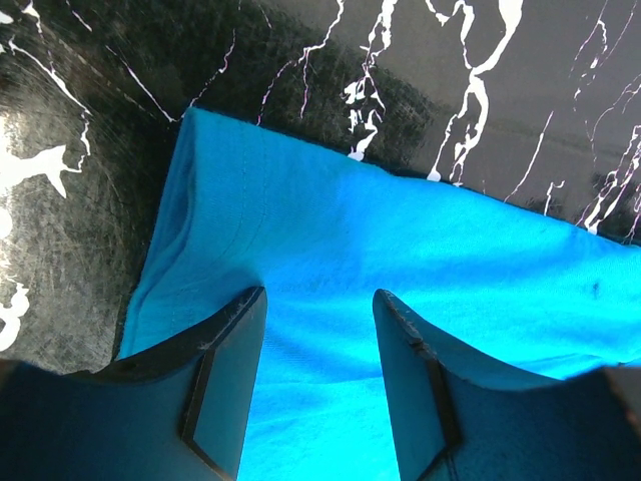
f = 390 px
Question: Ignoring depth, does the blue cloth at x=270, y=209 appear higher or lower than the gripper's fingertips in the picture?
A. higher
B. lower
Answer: A

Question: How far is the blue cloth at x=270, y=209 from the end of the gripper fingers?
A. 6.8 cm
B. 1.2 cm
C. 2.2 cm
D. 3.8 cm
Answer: D

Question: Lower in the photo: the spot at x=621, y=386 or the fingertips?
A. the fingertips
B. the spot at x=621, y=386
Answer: B

